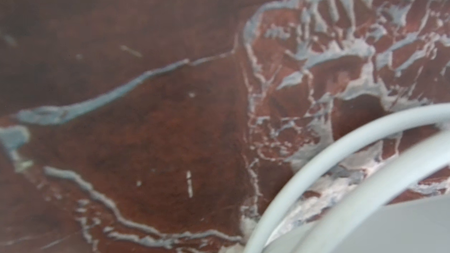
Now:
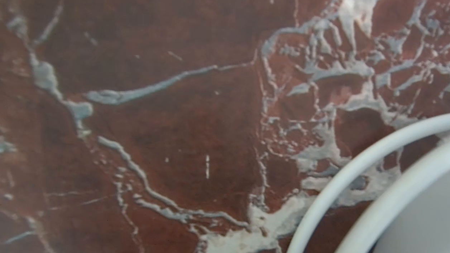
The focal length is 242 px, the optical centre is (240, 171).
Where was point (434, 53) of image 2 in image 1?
[439, 22]
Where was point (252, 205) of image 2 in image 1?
[244, 217]
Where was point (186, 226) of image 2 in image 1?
[172, 251]
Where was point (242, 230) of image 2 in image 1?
[236, 245]
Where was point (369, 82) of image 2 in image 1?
[369, 64]
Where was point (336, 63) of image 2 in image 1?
[333, 43]
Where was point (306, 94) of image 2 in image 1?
[299, 85]
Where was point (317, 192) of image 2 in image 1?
[314, 193]
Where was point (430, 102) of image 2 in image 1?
[432, 80]
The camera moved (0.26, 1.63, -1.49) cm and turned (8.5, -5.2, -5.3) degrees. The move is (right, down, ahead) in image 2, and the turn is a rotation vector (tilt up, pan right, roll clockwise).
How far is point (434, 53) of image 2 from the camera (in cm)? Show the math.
Same point in image 1: (439, 22)
Lens distortion: small, but non-square pixels can throw off triangulation
Depth ≈ 10.2 cm
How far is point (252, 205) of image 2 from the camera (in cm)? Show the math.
Same point in image 1: (244, 217)
Lens distortion: small
Corrected for the turn = (244, 217) rotated by (-8.5, 5.2, 5.3) degrees = (260, 257)
Parallax in y = 257 − 205 = 52 px
Pixels from centre = 257 − 171 = 86 px
Depth = (focal length × move down − pixels from centre × move ahead) ÷ parallax = (242 × 1.63 − 86 × (-1.49)) ÷ 52 = (394.46 − (-128.14)) ÷ 52 = 522.6 ÷ 52 = 10.1 cm
